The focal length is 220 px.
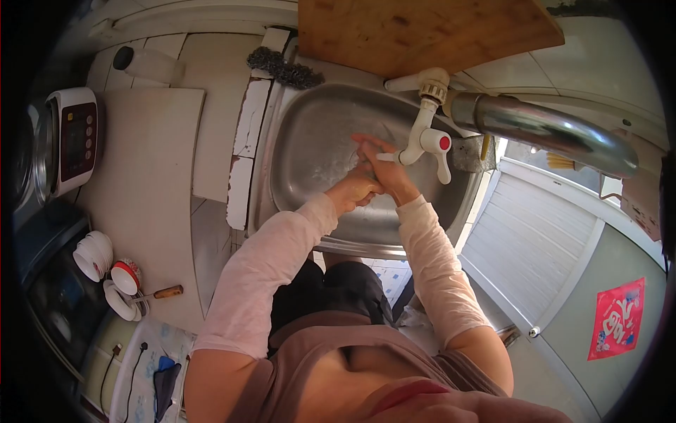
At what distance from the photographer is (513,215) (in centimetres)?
114.4

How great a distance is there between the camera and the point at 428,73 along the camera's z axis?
0.228 metres

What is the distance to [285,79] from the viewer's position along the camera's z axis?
310 mm

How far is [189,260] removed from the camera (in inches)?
18.35

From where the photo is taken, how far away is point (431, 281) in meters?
0.369

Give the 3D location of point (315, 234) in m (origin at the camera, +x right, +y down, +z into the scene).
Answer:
(-0.052, 0.043, 0.365)

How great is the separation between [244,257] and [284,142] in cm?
26.1

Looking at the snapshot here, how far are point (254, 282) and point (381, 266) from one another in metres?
1.326

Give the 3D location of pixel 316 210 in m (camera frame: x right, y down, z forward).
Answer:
(-0.049, 0.002, 0.361)

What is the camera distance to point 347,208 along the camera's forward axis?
395 mm

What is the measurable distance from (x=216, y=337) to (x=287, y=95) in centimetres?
38.4

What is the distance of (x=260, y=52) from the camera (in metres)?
0.274

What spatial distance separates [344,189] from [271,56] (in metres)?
0.277

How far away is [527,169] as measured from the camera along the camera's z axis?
1.070 metres

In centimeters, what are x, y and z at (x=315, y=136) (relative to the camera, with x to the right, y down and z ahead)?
(-7.6, -18.5, 52.1)

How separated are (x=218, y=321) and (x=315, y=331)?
0.144 meters

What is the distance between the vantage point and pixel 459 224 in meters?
0.531
